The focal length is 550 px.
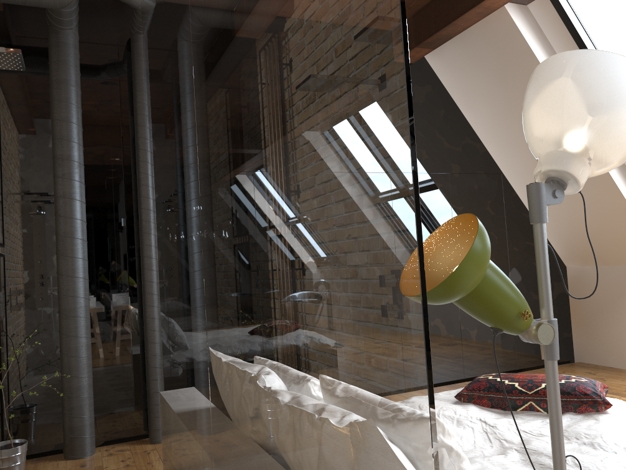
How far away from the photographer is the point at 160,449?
3780 mm

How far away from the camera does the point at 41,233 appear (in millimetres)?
3932

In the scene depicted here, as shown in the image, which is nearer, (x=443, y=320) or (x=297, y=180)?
(x=297, y=180)

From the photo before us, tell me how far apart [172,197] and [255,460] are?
147 cm

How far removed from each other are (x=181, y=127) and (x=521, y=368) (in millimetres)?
4548

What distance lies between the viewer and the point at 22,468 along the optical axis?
3290 mm

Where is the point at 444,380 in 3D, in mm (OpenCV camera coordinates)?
(1238, 1370, 5194)

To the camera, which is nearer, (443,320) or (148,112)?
(148,112)

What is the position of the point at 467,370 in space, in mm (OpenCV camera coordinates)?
(1486, 1297, 5305)

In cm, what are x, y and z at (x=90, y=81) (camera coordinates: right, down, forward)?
(-167, -115, 413)

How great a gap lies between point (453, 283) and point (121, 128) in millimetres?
3820

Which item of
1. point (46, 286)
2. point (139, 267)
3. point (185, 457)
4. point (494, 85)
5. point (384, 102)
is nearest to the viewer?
point (384, 102)

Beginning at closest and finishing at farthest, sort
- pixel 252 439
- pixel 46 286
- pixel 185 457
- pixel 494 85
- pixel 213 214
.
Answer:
pixel 252 439, pixel 213 214, pixel 185 457, pixel 46 286, pixel 494 85

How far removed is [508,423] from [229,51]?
84.2 inches

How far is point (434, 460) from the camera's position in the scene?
759 millimetres

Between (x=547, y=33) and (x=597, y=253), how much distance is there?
88.0 inches

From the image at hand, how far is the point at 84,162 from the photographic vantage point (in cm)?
408

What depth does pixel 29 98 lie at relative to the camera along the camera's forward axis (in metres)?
3.96

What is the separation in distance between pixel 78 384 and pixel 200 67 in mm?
2636

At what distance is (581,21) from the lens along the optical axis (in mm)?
4297

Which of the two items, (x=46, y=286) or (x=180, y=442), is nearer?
(x=180, y=442)

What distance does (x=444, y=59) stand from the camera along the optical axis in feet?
17.1

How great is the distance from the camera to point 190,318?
7.63 ft
